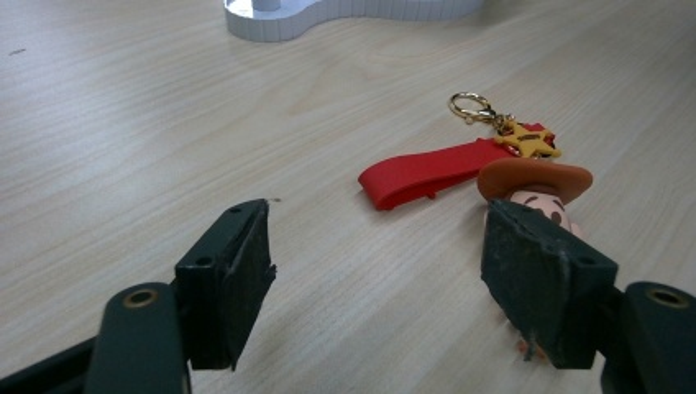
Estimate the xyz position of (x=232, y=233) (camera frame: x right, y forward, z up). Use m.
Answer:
(-0.025, 0.077, -0.008)

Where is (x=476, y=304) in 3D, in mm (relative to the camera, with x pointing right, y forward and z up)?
(46, 128, -39)

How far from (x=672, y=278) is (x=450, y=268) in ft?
0.293

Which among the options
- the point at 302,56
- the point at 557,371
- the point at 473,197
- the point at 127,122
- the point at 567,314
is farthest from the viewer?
the point at 302,56

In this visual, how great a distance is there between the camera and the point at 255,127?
185 mm

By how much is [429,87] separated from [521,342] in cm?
15.2

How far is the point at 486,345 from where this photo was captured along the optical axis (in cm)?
11.9

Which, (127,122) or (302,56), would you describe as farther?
(302,56)

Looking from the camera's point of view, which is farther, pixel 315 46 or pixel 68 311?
pixel 315 46

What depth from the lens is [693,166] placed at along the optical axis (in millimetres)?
186

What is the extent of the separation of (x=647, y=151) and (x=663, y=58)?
13.3cm

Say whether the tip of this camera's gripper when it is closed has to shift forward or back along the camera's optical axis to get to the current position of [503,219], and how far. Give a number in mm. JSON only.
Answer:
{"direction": "back", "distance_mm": 29}

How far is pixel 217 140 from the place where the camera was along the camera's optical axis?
0.177 metres

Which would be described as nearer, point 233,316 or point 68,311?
point 233,316

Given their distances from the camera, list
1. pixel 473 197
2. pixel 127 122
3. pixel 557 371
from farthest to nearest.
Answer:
1. pixel 127 122
2. pixel 473 197
3. pixel 557 371

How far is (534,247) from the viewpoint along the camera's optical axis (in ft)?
0.242

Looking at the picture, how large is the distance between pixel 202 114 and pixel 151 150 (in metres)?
0.034

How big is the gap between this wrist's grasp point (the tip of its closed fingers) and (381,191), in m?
0.035

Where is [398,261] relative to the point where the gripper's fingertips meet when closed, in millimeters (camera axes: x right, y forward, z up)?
(10, 25, -18)

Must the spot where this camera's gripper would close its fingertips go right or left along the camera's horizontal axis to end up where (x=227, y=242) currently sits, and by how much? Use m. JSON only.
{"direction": "left", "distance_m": 0.035}

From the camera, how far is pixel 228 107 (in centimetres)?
19.5

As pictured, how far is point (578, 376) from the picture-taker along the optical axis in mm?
114

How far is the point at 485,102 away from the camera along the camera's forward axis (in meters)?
0.209

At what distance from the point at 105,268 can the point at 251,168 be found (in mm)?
70

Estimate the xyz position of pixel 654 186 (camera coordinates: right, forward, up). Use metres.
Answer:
(0.151, 0.174, 0.005)

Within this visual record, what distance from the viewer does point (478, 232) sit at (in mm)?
150
